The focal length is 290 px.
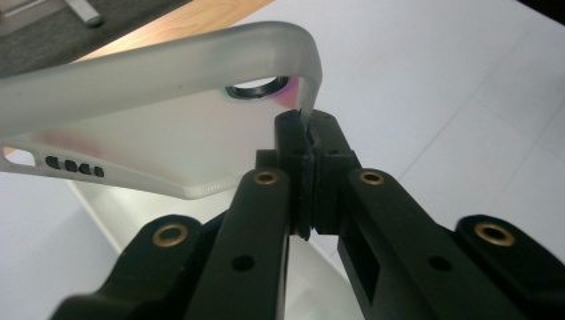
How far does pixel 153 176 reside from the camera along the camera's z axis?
0.559 ft

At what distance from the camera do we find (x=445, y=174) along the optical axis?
32.6 cm

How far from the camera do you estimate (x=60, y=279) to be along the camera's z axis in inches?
9.76

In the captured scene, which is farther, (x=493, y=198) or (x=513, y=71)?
(x=513, y=71)

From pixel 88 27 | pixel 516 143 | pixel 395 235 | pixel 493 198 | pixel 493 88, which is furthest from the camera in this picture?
pixel 88 27

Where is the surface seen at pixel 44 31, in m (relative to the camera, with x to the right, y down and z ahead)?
(-1.051, -0.569, 1.268)

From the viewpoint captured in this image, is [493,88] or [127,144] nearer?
[127,144]

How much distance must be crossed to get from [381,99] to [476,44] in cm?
19.6

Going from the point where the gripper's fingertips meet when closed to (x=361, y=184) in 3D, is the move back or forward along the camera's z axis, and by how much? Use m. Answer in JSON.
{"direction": "back", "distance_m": 0.030}

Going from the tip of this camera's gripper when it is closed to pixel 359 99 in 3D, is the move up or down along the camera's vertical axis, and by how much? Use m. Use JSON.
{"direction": "up", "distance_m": 0.072}

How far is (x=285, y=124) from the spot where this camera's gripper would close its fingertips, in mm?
10

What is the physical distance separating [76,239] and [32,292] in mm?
49

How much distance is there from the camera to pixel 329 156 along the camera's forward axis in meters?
0.089

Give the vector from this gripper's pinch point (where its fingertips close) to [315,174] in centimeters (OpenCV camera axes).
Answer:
(0.6, 0.9, -1.7)

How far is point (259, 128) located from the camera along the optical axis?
153 millimetres

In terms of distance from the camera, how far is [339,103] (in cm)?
35.7

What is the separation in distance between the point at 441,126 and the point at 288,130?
0.317m

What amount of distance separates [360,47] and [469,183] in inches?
8.82

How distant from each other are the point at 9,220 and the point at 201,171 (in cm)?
22.4

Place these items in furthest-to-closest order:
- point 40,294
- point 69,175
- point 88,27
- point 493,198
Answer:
point 88,27 → point 493,198 → point 40,294 → point 69,175

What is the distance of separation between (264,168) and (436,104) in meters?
0.355

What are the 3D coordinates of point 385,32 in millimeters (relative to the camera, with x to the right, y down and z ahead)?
(150, -186, 419)

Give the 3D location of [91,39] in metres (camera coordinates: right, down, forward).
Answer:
(-0.848, -0.536, 1.270)

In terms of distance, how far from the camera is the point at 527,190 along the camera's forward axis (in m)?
0.325

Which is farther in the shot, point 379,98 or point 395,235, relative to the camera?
point 379,98

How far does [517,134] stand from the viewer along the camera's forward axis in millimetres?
359

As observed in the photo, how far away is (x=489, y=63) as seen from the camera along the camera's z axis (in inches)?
16.11
